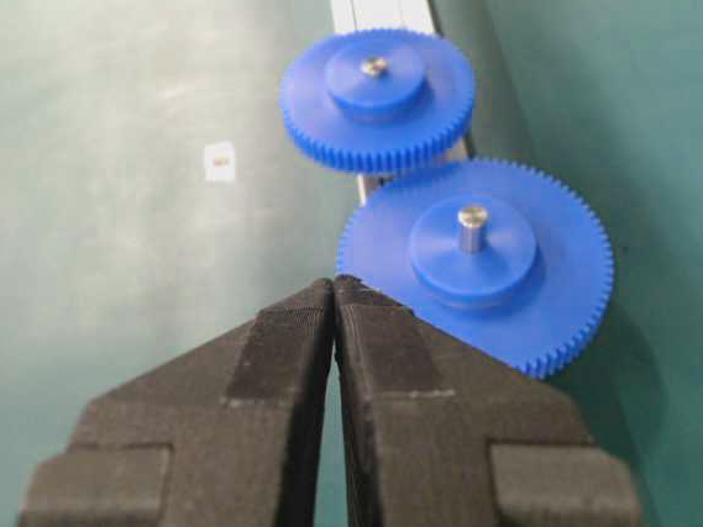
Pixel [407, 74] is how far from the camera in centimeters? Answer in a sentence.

Along the camera's viewing axis, pixel [407, 74] is 37.6 centimetres out.

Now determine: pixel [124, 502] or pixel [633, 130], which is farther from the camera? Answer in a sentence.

Comparing pixel [633, 130] and pixel [124, 502], the more distant object is pixel [633, 130].

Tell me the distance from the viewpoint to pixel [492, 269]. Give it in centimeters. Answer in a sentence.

Pixel [492, 269] lies at roughly 33.1 centimetres from the camera.

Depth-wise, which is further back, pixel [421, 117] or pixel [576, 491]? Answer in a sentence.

Depth comparison of pixel [421, 117] and pixel [576, 491]: the farther is pixel [421, 117].

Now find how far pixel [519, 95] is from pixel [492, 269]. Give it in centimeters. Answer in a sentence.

Measured in 3D, the distance from pixel [492, 269] to pixel [519, 95] is 17.8 centimetres.

